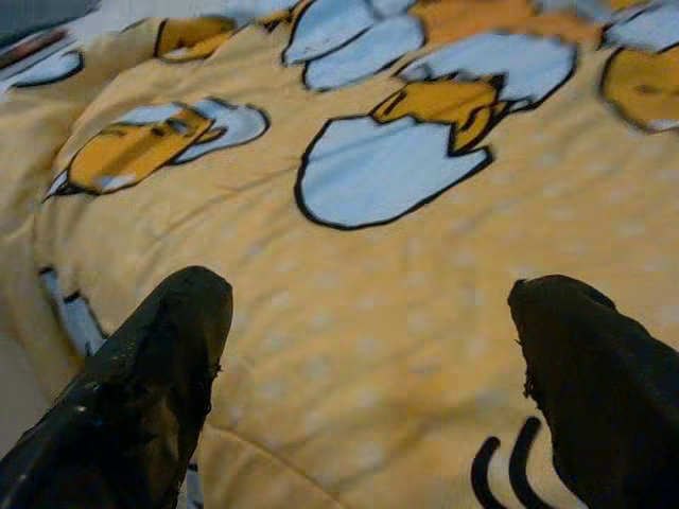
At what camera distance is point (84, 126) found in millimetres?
463

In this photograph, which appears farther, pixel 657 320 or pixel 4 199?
pixel 4 199

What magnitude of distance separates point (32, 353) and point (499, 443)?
1.616 ft

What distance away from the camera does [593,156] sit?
0.847 feet

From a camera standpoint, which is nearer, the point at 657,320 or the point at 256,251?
the point at 657,320

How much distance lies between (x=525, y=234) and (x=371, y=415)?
125 millimetres

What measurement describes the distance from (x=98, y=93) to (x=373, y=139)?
37.4cm

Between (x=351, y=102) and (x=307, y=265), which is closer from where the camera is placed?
(x=307, y=265)

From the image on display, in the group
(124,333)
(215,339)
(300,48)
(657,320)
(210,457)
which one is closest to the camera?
(124,333)

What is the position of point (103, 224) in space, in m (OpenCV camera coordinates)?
(-0.197, -0.021, 0.355)

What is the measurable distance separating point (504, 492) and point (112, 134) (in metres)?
0.45

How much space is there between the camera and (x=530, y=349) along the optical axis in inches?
3.74

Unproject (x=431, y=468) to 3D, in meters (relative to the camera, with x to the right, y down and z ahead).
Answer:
(0.038, 0.090, 0.175)

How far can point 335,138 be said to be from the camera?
0.34m

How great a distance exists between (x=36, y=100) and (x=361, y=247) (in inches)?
17.85

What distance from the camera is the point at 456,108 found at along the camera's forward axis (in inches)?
12.86

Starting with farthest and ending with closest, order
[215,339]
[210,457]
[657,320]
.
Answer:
1. [210,457]
2. [657,320]
3. [215,339]

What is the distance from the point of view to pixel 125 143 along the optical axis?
1.357 feet

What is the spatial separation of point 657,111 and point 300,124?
0.839 ft

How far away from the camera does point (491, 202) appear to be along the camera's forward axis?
253mm

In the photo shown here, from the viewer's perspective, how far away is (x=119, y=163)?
397 millimetres

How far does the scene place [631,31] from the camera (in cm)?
34.7

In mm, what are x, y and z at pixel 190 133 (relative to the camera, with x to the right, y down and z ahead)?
(-140, -110, 401)
